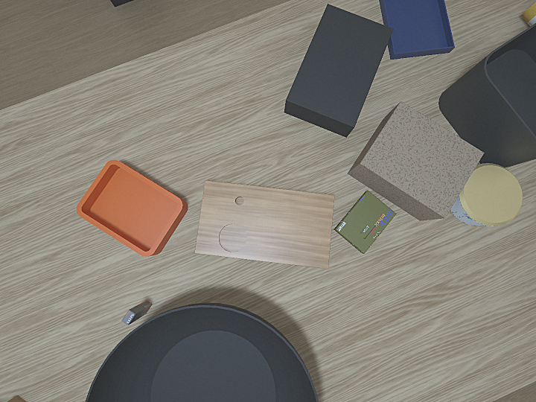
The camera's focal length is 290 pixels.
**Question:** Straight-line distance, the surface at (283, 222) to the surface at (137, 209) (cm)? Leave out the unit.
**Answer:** 21

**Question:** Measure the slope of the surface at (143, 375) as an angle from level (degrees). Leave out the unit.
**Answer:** 32

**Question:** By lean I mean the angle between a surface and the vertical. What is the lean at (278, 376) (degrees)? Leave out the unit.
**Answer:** 58

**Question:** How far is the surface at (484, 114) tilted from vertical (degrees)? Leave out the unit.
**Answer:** 0

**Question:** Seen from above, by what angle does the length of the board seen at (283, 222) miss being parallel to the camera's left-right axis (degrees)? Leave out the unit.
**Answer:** 7

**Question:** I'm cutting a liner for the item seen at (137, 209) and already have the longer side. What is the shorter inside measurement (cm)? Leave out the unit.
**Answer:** 8

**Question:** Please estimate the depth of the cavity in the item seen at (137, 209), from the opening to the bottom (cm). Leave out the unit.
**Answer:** 2

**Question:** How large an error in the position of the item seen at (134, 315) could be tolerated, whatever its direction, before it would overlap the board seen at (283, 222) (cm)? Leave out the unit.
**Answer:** 9

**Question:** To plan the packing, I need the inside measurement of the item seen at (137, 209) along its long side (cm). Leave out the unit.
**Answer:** 11

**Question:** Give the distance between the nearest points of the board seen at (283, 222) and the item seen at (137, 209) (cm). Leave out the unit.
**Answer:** 2

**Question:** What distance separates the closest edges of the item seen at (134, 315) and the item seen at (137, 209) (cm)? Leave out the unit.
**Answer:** 6

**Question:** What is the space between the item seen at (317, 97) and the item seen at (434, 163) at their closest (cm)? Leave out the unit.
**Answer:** 3

